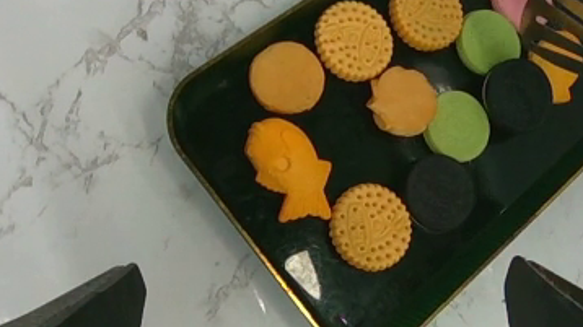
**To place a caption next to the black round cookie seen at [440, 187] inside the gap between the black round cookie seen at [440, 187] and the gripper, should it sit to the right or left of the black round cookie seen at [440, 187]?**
left

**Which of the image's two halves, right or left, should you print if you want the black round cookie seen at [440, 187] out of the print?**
left

